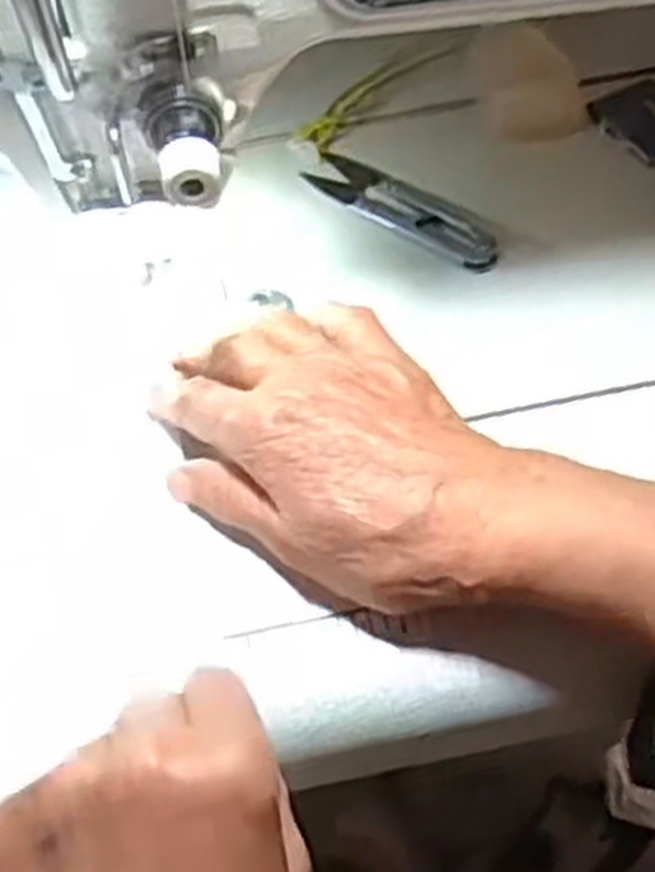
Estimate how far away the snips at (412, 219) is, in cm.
45.6
